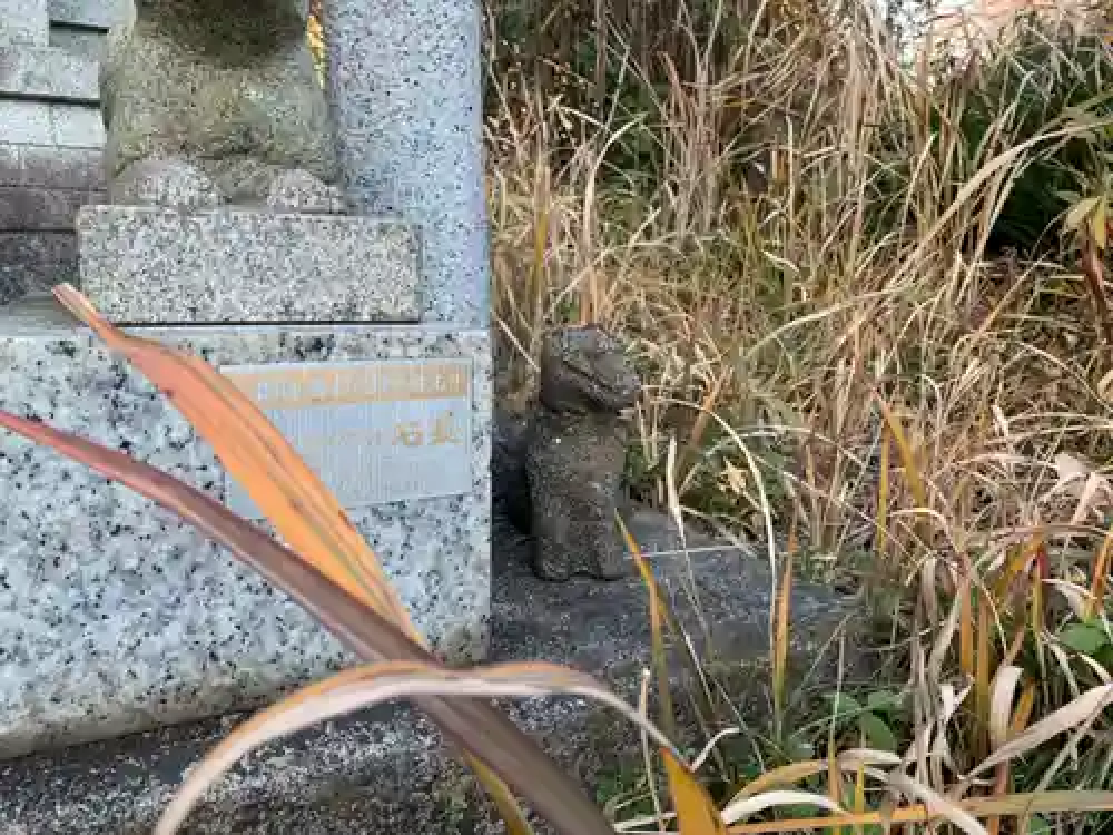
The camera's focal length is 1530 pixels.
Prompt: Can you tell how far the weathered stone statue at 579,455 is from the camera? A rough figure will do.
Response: approx. 5 feet

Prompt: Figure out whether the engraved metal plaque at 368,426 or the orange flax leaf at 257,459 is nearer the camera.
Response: the orange flax leaf

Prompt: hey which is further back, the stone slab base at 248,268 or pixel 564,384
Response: pixel 564,384

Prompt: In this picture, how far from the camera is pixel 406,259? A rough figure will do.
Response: approx. 4 feet

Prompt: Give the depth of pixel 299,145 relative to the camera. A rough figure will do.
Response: approx. 4 feet

